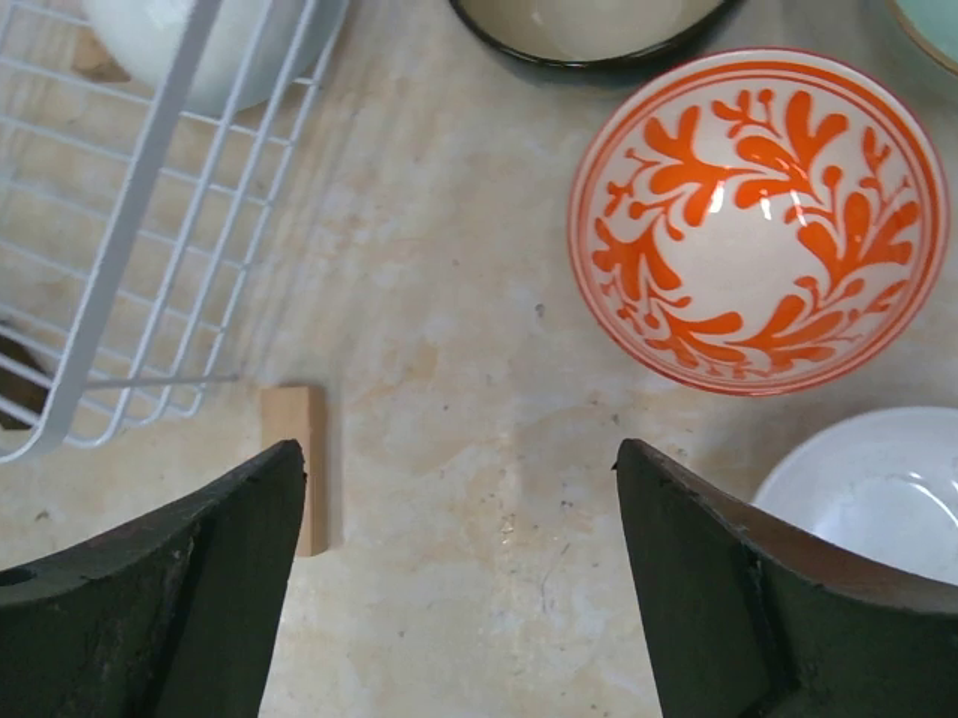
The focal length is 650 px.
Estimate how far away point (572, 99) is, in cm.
28.6
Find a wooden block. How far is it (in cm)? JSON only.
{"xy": [291, 415], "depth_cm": 29.0}
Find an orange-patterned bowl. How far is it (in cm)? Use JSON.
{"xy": [761, 217], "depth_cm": 24.8}
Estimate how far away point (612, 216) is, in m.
0.242
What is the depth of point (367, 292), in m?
0.302
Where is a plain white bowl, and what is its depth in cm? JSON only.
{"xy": [943, 501], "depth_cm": 22.8}
